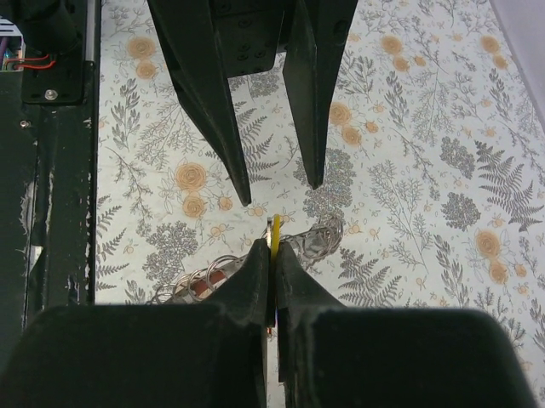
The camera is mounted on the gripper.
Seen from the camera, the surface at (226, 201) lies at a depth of 43.0 cm.
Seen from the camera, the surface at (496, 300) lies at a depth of 45.1 cm.
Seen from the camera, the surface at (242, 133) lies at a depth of 46.4 cm.
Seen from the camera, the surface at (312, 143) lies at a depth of 17.3 cm.
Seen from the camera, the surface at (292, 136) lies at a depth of 47.6 cm.
